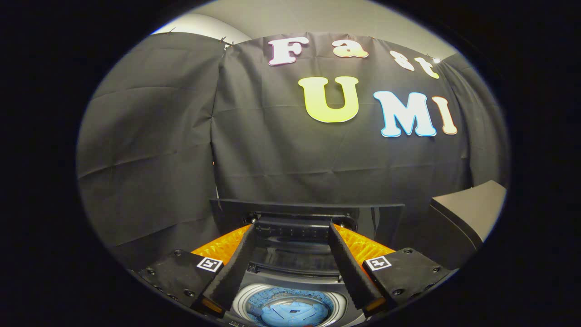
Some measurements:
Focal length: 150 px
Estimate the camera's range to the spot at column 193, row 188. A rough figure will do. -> Approximately 57 centimeters.
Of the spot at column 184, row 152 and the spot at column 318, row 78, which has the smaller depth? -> The spot at column 184, row 152.
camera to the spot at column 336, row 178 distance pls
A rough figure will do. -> Approximately 75 centimeters.
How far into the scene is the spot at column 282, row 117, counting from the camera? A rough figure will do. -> Approximately 72 centimeters.
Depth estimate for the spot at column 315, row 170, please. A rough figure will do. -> Approximately 75 centimeters.
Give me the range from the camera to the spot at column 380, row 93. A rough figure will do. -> Approximately 63 centimeters.
